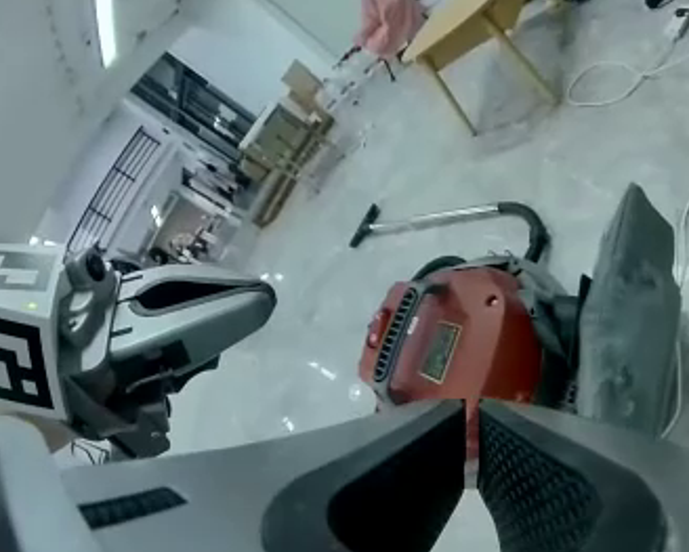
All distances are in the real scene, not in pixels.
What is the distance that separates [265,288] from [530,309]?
22.9cm

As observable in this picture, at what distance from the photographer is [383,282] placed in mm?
1326

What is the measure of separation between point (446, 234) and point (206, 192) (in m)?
7.494

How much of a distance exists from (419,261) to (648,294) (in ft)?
3.225

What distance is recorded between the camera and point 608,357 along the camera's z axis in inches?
7.35

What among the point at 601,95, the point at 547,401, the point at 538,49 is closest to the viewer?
the point at 547,401

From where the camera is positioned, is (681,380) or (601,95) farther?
(601,95)

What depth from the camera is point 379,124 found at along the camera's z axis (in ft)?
8.262

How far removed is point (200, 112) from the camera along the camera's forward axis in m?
6.328

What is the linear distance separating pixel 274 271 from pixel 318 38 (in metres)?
3.143

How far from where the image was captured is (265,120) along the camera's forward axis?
2.736 m

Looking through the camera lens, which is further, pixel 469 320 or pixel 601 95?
pixel 601 95

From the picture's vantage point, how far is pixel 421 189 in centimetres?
140.5

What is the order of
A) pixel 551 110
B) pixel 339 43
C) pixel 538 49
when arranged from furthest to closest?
1. pixel 339 43
2. pixel 538 49
3. pixel 551 110

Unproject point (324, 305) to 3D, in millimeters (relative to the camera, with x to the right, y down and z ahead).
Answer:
(-105, 153, 1735)

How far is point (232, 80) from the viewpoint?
5237 millimetres

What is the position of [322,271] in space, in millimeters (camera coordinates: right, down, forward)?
(-131, -24, 1971)

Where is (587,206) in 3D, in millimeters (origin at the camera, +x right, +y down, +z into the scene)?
(598, -175, 629)

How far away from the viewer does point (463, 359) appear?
280 mm

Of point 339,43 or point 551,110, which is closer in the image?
point 551,110

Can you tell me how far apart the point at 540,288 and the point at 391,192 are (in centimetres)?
142.3

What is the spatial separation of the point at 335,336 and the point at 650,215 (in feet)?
4.503

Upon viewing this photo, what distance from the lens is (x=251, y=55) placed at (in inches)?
175.54
